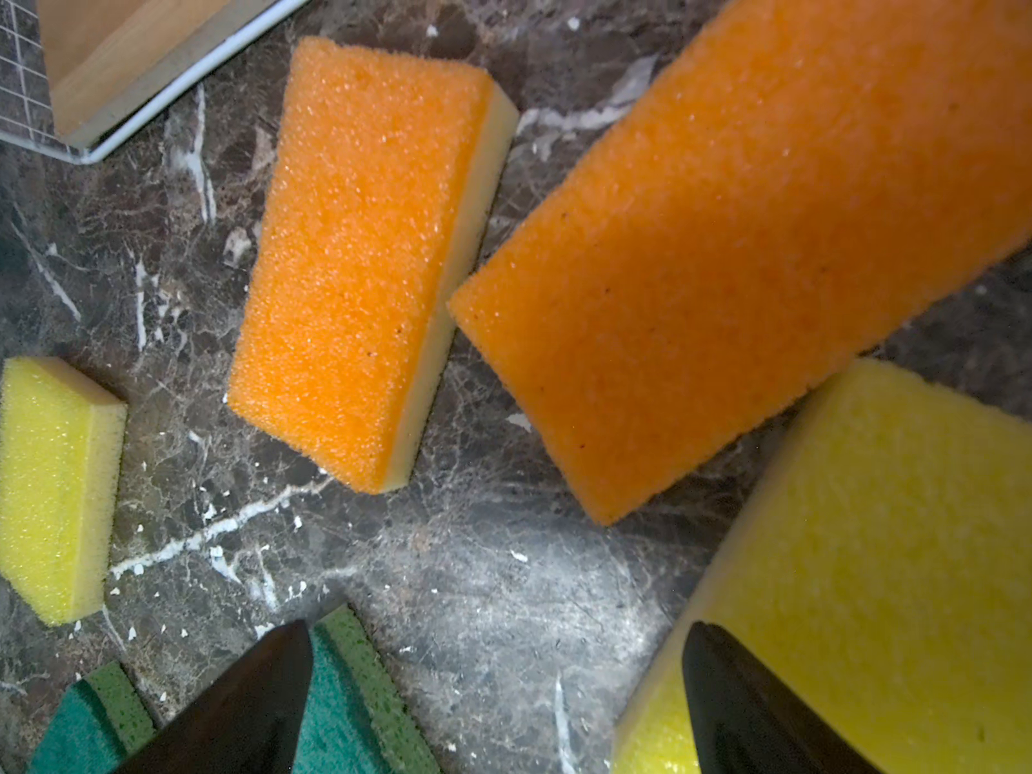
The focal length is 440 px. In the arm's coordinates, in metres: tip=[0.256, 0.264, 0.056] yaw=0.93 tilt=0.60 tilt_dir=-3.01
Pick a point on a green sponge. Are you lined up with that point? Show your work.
Green sponge: pixel (349, 697)
Where the gripper would land, going straight down: (551, 568)
Offset right in the picture ≈ -0.065 m
Offset up in the picture ≈ -0.046 m
Picture right, in the arm's axes = (cos(yaw), sin(yaw)) = (cos(0.93), sin(0.93)) = (0.598, 0.802)
Picture up, in the arm's axes = (-sin(yaw), cos(yaw)) = (-0.802, 0.598)
Move = offset right * picture right + offset up * picture up = -0.065 * (0.598, 0.802) + (-0.046) * (-0.802, 0.598) = (-0.002, -0.080) m
Goal = tip + move = (0.256, 0.264) + (-0.002, -0.080) = (0.254, 0.184) m
Distance to move = sqrt((-0.002)^2 + (-0.080)^2) = 0.080 m
Lined up (within 0.02 m)? 0.080 >= 0.02, so no
